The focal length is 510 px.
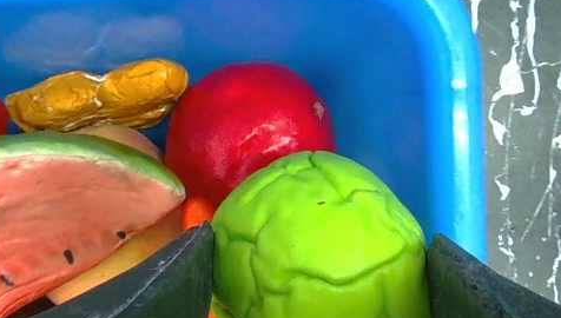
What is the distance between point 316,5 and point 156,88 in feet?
0.260

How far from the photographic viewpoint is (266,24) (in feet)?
0.583

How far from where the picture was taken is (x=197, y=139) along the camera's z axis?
208 millimetres

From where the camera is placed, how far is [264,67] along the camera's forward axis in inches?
8.50

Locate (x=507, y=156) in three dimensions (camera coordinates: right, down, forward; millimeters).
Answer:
(128, -2, 277)

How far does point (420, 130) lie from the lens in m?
0.156

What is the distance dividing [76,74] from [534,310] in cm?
18.8

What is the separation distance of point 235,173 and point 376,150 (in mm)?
56

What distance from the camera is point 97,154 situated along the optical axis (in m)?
0.171

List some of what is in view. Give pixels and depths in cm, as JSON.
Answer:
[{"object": "blue bin", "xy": [426, 19], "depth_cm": 14.7}, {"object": "red fruit", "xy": [243, 120], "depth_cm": 20.7}, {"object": "bumpy green toy vegetable", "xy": [323, 273], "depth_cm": 11.9}, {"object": "peanut", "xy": [97, 93], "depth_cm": 20.9}]

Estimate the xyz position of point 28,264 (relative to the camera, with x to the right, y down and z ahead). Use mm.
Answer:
(-86, 36, 181)

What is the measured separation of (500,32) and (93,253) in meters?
0.232

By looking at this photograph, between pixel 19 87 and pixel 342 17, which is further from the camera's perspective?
pixel 19 87

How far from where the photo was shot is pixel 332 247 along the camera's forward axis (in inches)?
4.80

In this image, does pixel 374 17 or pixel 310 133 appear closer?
pixel 374 17

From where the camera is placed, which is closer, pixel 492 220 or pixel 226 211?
pixel 226 211

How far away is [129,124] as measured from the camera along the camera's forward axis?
0.221 metres

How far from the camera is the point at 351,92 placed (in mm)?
210
